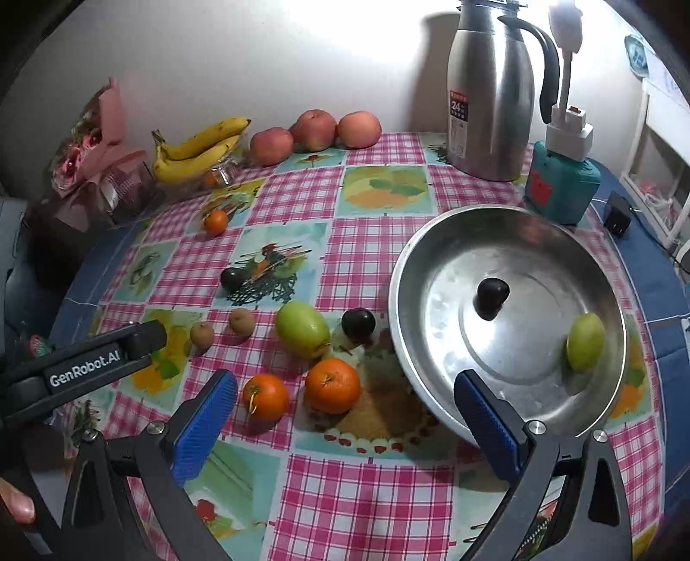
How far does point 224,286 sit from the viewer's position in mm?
262

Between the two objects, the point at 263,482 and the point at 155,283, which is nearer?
the point at 263,482

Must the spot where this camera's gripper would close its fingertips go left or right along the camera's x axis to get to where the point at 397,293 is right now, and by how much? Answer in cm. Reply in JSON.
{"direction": "right", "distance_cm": 4.0}

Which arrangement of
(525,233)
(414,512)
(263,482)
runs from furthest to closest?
(525,233), (263,482), (414,512)

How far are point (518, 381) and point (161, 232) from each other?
1.765ft

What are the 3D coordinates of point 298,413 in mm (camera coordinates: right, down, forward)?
(-35, 91, 192)

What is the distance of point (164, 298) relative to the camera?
0.945ft

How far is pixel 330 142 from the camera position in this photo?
0.406 m

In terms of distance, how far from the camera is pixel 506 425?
6.6 cm

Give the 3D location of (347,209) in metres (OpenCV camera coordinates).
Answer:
(0.005, -0.105, 0.308)

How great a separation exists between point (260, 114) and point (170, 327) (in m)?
0.420

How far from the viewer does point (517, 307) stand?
0.204 m

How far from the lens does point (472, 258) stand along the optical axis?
23.9 centimetres

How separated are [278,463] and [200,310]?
185mm

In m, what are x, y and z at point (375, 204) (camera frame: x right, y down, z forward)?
(0.039, -0.111, 0.304)

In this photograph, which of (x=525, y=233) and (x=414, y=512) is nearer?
(x=414, y=512)

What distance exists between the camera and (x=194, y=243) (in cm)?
33.9

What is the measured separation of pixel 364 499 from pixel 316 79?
1.862 ft

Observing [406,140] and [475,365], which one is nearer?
[475,365]

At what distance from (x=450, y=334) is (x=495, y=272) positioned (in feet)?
0.277

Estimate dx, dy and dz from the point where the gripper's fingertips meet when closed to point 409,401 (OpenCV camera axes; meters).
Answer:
(0.048, 0.041, 0.053)

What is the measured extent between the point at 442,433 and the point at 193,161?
528mm

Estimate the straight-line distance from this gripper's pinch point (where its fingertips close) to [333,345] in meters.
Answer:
0.091

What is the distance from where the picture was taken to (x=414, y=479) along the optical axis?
0.149 meters

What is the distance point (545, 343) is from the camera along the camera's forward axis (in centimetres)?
18.0

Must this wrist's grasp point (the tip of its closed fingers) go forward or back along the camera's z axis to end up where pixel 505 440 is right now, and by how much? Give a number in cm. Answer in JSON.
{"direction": "back", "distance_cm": 6.8}

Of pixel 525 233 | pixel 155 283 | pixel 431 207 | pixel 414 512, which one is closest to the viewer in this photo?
pixel 414 512
